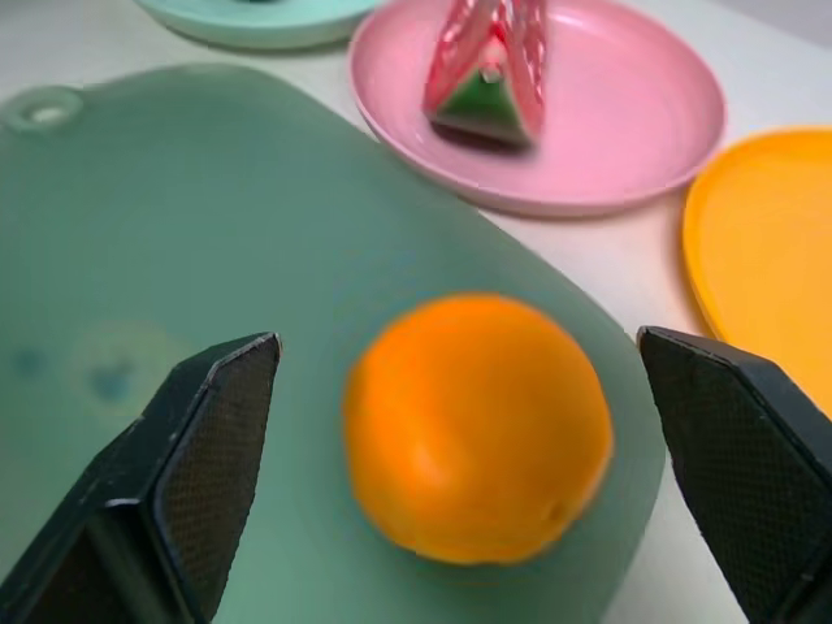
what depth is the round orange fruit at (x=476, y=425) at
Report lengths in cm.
11.8 centimetres
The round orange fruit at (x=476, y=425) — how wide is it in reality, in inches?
2.6 inches
